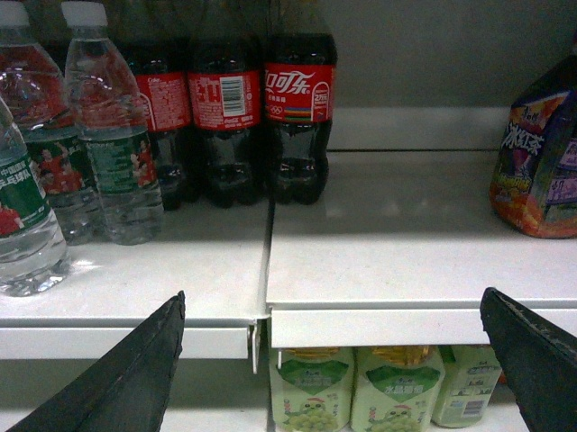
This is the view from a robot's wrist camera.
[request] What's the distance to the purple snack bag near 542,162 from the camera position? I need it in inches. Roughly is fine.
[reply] Roughly 14in from the viewpoint.
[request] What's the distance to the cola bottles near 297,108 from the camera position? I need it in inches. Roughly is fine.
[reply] Roughly 15in from the viewpoint.
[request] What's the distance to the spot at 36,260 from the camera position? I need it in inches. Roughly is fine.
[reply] Roughly 12in from the viewpoint.
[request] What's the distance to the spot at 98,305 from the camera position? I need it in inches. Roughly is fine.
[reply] Roughly 12in from the viewpoint.
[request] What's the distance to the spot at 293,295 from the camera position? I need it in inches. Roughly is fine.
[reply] Roughly 12in from the viewpoint.
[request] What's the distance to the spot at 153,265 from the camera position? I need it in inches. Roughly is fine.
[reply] Roughly 14in from the viewpoint.
